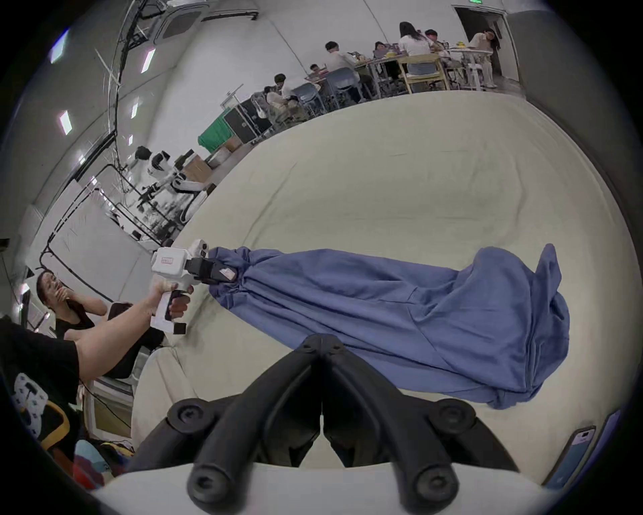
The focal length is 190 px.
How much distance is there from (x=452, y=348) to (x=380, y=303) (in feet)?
0.35

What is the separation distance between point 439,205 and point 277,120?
4.01 meters

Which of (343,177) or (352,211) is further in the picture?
(343,177)

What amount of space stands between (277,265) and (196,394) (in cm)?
34.4

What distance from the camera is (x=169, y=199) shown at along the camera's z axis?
2.70m

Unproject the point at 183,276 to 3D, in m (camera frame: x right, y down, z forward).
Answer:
(-0.290, 0.040, 0.333)

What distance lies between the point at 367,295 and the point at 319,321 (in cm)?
7.8

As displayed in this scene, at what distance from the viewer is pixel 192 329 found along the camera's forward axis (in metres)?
0.40

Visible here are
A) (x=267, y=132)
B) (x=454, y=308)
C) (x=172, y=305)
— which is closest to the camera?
(x=454, y=308)

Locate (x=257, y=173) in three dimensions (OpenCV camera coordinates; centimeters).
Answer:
(-31.3, -41.4, 84.2)

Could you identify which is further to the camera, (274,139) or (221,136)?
(221,136)

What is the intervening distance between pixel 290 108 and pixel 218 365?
418.5cm

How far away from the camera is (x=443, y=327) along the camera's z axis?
0.18 m

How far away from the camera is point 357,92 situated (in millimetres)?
2398

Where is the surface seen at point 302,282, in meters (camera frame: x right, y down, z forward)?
(-0.030, 0.041, 0.310)

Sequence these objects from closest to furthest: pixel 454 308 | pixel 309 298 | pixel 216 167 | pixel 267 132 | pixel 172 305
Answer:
1. pixel 454 308
2. pixel 309 298
3. pixel 172 305
4. pixel 267 132
5. pixel 216 167

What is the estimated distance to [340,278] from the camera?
0.28 metres

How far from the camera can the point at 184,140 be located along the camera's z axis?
6.66 metres

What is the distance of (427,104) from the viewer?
0.55m

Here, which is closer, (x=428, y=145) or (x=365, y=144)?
(x=428, y=145)

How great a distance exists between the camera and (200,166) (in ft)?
18.08

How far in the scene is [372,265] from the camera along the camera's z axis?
0.863 feet

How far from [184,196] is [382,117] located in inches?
136.97
